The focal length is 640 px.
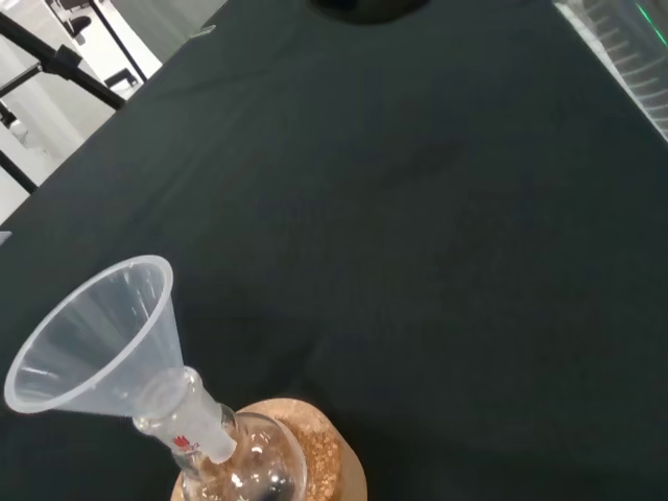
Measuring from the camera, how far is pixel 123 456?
0.349 metres

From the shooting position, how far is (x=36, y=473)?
1.209 ft

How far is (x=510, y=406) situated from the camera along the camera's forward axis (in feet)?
0.899

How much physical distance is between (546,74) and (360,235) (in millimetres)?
182

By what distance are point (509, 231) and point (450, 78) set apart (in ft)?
0.661

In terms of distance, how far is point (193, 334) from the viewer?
404 mm

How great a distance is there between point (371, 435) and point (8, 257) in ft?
1.541

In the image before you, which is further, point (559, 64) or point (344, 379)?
point (559, 64)

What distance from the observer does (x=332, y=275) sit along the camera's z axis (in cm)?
39.0

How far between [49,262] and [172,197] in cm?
12.4

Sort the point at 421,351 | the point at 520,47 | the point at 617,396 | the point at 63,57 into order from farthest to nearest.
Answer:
the point at 63,57
the point at 520,47
the point at 421,351
the point at 617,396

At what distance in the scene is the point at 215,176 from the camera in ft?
1.834

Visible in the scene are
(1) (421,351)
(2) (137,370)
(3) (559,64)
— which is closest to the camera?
(2) (137,370)

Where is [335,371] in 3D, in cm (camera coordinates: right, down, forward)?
(-0.1, 6.2, 33.0)

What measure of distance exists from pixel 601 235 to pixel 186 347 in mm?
248

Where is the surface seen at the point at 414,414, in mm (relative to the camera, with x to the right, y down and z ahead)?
(35, 74, 291)

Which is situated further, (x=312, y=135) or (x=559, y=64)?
(x=312, y=135)

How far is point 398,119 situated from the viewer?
498 millimetres

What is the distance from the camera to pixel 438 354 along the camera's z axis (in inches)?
12.21

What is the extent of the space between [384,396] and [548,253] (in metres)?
0.112

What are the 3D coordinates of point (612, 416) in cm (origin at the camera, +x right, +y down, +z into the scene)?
(10.8, 6.5, 25.2)

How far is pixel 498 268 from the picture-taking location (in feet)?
1.102
